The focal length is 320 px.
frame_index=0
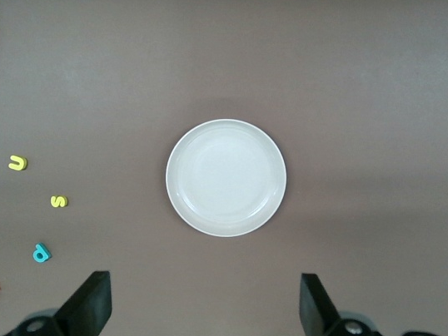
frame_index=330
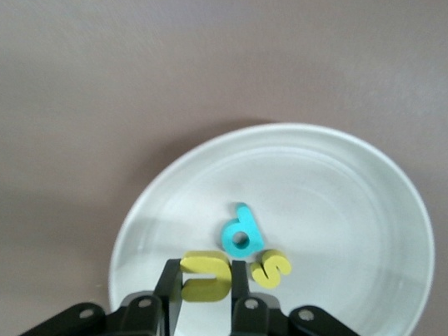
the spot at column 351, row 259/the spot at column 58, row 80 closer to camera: the spot at column 58, row 80
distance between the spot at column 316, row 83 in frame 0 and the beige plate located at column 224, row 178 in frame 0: 8.7 inches
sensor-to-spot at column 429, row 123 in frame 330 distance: 8.0 inches
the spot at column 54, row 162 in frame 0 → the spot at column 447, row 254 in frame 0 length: 28.1 inches
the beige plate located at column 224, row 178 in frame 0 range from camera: 21.6 inches
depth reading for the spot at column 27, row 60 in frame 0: 20.9 inches
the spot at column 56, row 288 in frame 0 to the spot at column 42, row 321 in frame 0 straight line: 22.3 inches
